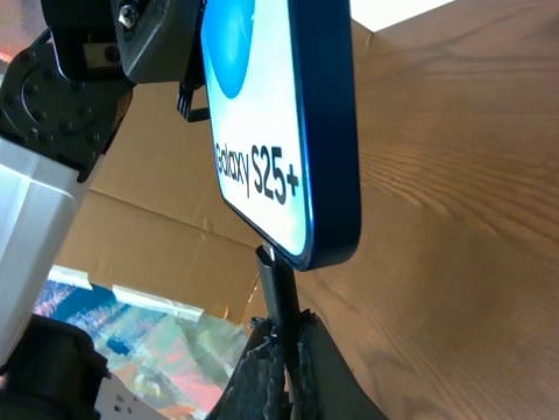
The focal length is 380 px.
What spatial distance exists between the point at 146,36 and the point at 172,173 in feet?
2.713

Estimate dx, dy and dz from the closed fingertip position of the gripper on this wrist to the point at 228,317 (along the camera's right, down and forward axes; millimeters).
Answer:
(-137, 258, 930)

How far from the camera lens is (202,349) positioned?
1028 millimetres

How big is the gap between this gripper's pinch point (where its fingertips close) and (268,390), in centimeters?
2.9

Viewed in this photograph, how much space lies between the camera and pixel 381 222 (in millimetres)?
600

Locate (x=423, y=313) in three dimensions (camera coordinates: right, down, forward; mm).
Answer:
(174, 125, 458)

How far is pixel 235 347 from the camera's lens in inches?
41.45

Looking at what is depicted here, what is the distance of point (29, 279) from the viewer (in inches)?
9.61

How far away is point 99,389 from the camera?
334 mm

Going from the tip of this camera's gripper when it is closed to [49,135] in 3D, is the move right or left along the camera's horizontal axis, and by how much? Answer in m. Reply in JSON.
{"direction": "left", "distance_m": 0.127}

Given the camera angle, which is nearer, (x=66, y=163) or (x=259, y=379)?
(x=259, y=379)

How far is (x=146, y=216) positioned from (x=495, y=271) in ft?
2.474

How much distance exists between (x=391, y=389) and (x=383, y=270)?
0.529 ft

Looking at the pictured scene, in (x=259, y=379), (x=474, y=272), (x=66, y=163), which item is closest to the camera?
(x=259, y=379)

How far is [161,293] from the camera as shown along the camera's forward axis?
962mm

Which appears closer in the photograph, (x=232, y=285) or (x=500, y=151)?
(x=500, y=151)

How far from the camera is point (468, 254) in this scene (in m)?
0.429

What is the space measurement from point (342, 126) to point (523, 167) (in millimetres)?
437

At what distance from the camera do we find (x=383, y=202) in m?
0.614

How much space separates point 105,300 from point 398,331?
0.748 metres

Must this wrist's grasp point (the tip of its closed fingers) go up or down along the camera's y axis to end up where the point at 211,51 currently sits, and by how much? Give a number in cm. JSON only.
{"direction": "up", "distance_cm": 7.5}

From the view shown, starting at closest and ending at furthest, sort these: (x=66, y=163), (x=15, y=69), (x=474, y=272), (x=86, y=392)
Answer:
1. (x=15, y=69)
2. (x=66, y=163)
3. (x=86, y=392)
4. (x=474, y=272)

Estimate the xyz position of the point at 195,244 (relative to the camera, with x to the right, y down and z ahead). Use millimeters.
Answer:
(-213, 87, 956)

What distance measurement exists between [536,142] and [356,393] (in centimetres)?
44.3

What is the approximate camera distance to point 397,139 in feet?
2.121

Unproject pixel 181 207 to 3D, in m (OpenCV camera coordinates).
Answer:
(-0.241, -0.007, 0.926)

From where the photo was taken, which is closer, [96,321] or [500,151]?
[500,151]
